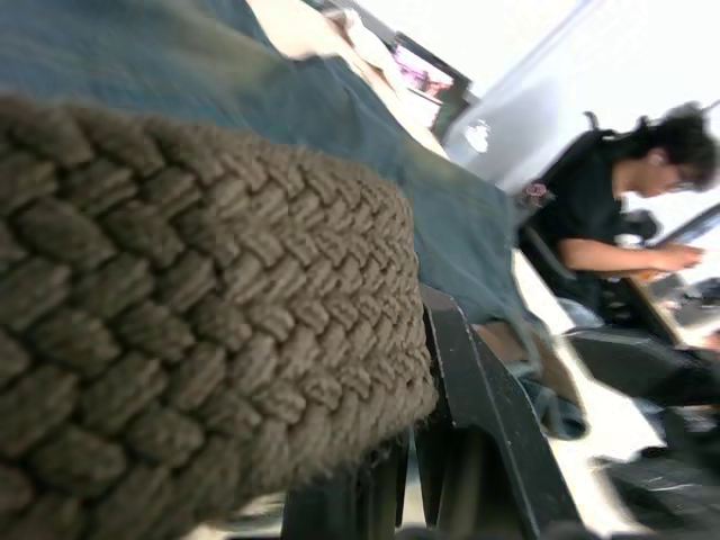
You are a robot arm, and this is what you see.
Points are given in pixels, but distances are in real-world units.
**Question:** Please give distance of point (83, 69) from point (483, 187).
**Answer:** I'd say 43.0 centimeters.

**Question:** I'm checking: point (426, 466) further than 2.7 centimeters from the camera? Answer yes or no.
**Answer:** Yes.

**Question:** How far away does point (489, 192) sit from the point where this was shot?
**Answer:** I'd say 54.4 centimeters.

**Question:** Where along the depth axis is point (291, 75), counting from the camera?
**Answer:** About 37.7 centimeters from the camera.

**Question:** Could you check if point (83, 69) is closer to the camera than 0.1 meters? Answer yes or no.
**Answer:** No.

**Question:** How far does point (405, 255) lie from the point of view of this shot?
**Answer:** Its depth is about 6.7 centimeters.

